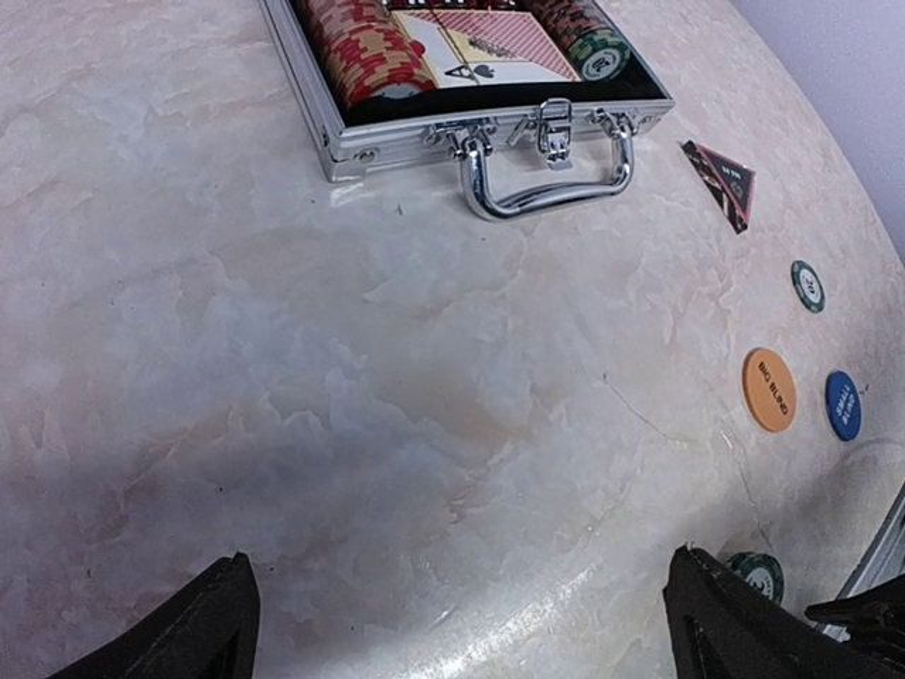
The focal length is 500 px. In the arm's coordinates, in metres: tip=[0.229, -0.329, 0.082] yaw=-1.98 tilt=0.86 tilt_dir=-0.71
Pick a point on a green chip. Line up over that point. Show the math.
Green chip: at (809, 289)
Going straight down, the gripper lands at: (388, 560)
Error right in the image ≈ 0.293 m
Error up in the image ≈ 0.148 m
Image right, in the arm's axes = (cos(yaw), sin(yaw)) = (cos(-1.98), sin(-1.98)) = (-0.398, -0.917)
Image up, in the arm's axes = (-sin(yaw), cos(yaw)) = (0.917, -0.398)
Move = error right · image right + error up · image up = 0.293 · (-0.398, -0.917) + 0.148 · (0.917, -0.398) = (0.019, -0.328) m
Target = tip + move = (0.229, -0.329) + (0.019, -0.328) = (0.248, -0.657) m
Length of the move = √(0.019² + (-0.328)²) = 0.329 m
Already lined up (within 0.02 m)? 0.329 ≥ 0.02, so no
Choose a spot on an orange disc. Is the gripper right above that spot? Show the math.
Orange disc: at (768, 382)
Going straight down, the gripper lands at: (388, 560)
Error right in the image ≈ 0.211 m
Error up in the image ≈ 0.075 m
Image right, in the arm's axes = (cos(yaw), sin(yaw)) = (cos(-1.98), sin(-1.98)) = (-0.398, -0.917)
Image up, in the arm's axes = (-sin(yaw), cos(yaw)) = (0.917, -0.398)
Move = error right · image right + error up · image up = 0.211 · (-0.398, -0.917) + 0.075 · (0.917, -0.398) = (-0.015, -0.223) m
Target = tip + move = (0.229, -0.329) + (-0.015, -0.223) = (0.214, -0.552) m
Length of the move = √((-0.015)² + (-0.223)²) = 0.224 m
Lined up (within 0.02 m)? 0.224 ≥ 0.02, so no
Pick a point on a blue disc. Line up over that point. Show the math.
Blue disc: at (843, 402)
Going straight down, the gripper lands at: (388, 560)
Error right in the image ≈ 0.304 m
Error up in the image ≈ 0.064 m
Image right, in the arm's axes = (cos(yaw), sin(yaw)) = (cos(-1.98), sin(-1.98)) = (-0.398, -0.917)
Image up, in the arm's axes = (-sin(yaw), cos(yaw)) = (0.917, -0.398)
Move = error right · image right + error up · image up = 0.304 · (-0.398, -0.917) + 0.064 · (0.917, -0.398) = (-0.062, -0.304) m
Target = tip + move = (0.229, -0.329) + (-0.062, -0.304) = (0.167, -0.633) m
Length of the move = √((-0.062)² + (-0.304)²) = 0.310 m
Already lined up (within 0.02 m)? 0.310 ≥ 0.02, so no
